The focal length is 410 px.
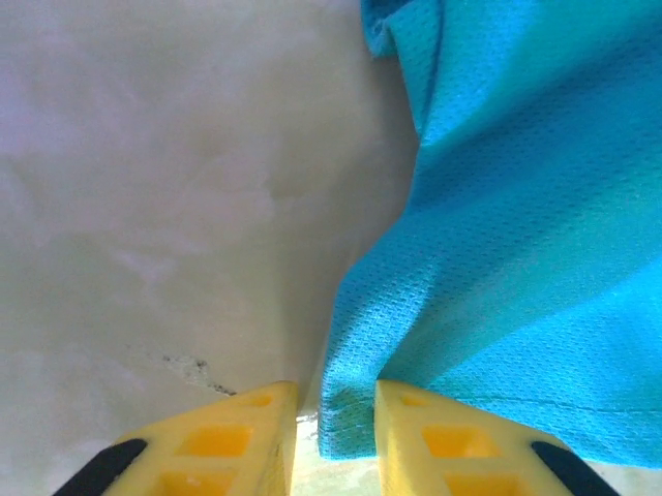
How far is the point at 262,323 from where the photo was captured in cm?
8.9

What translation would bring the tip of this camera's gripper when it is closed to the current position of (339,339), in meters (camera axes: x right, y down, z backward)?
(0.001, -0.012, 0.015)

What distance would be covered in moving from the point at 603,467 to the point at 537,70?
4.05 inches

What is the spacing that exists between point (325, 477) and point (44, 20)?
113mm

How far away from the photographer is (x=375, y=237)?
8.8cm

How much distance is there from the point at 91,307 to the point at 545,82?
99mm

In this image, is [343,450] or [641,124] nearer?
[641,124]

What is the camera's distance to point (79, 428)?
3.52 inches

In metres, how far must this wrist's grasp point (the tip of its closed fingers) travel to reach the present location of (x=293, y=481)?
0.029

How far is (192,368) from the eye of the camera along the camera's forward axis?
0.089 meters

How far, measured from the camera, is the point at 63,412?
88mm

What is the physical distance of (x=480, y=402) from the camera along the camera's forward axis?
9.1 centimetres

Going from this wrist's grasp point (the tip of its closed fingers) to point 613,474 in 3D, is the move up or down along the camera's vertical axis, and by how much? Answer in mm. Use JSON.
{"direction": "down", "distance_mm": 31}

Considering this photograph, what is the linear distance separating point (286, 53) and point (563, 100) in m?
0.052

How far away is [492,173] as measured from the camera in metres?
0.073

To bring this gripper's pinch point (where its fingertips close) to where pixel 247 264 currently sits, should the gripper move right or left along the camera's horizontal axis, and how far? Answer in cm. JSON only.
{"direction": "left", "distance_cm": 1.9}

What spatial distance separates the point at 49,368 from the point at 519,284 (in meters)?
0.098

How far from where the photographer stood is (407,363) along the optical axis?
0.084 meters

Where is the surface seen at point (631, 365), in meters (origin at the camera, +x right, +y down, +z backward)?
(0.066, 0.026, -0.088)

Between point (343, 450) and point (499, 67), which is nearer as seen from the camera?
point (499, 67)

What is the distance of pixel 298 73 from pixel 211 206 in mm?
32

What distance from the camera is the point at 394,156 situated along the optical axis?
0.279 feet

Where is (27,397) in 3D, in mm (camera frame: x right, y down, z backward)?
(-65, 32, -87)

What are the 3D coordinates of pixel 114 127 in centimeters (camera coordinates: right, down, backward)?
(-4.2, -2.3, -7.8)
